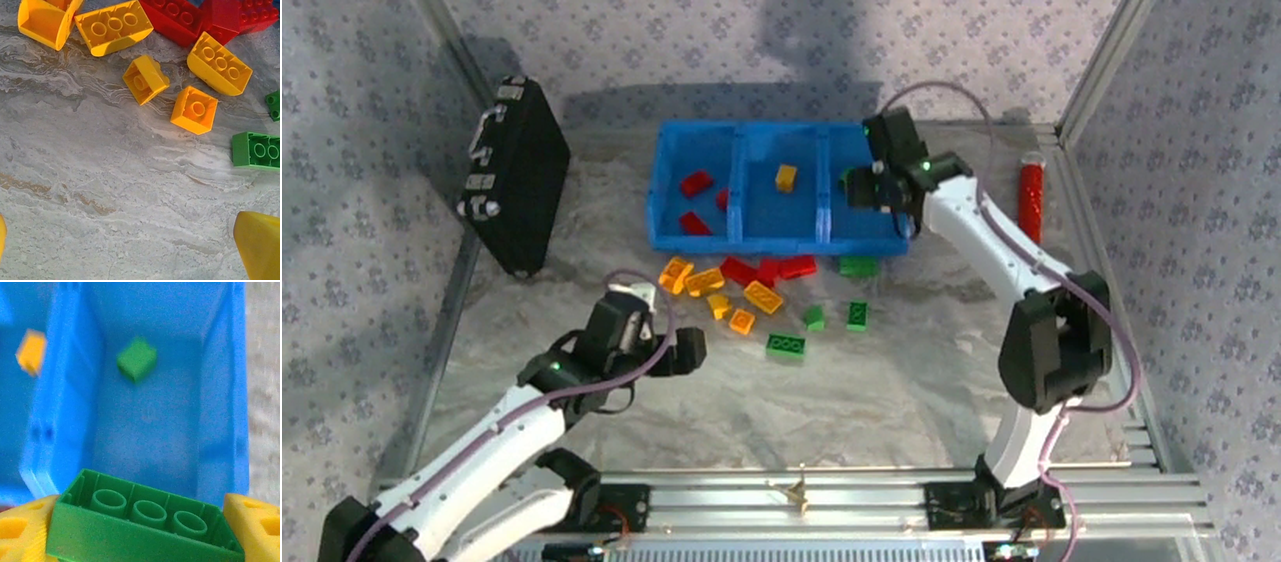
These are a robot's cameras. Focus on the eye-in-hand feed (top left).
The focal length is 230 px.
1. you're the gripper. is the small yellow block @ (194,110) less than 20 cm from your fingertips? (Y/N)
Y.
